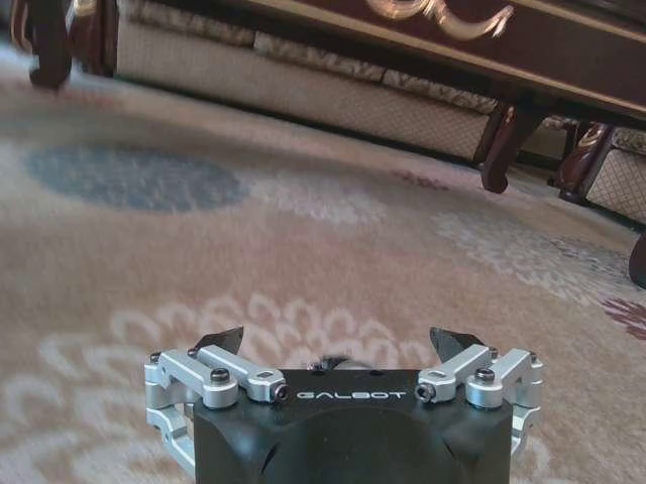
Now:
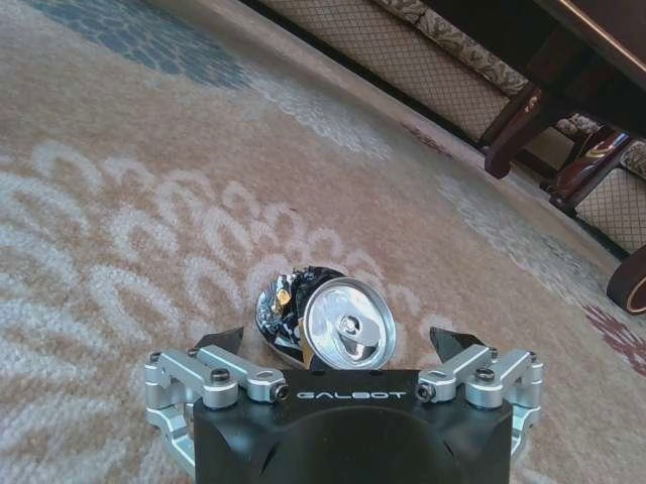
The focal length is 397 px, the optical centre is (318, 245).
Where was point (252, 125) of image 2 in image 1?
[259, 233]
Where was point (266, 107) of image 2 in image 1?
[267, 210]
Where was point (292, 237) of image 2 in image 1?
[310, 327]
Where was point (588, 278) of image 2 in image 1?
[609, 269]
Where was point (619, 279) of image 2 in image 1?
[635, 262]
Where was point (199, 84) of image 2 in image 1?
[209, 211]
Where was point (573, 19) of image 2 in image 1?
[497, 72]
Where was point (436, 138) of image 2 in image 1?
[429, 174]
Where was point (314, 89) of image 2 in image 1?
[305, 172]
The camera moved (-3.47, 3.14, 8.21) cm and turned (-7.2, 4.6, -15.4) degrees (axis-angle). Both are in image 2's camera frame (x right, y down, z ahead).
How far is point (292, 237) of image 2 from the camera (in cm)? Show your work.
Same point in image 1: (310, 327)
Lens distortion: small
Corrected for the turn = (310, 327) rotated by (7.2, -4.6, 15.4) degrees = (264, 268)
Disparity in y = 268 - 237 = 31 px
Pixels from centre = 268 - 245 = 23 px
Depth = (focal length × move down - pixels from centre × move ahead) / disparity = (397 × 3.14 - 23 × 8.21) / 31 = (1246.58 - 188.83) / 31 = 1057.75 / 31 = 34.1 cm
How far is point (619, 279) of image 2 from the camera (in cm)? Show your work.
Same point in image 1: (635, 262)
Lens distortion: small
Corrected for the turn = (635, 262) rotated by (7.2, -4.6, 15.4) degrees = (575, 287)
Disparity in x = 575 - 619 = -44 px
Pixels from centre = 575 - 318 = 257 px
Depth = (focal length × move right - pixels from centre × move ahead) / disparity = (397 × (-3.47) - 257 × 8.21) / (-44) = (-1377.59 - 2109.97) / (-44) = -3487.56 / (-44) = 79.3 cm
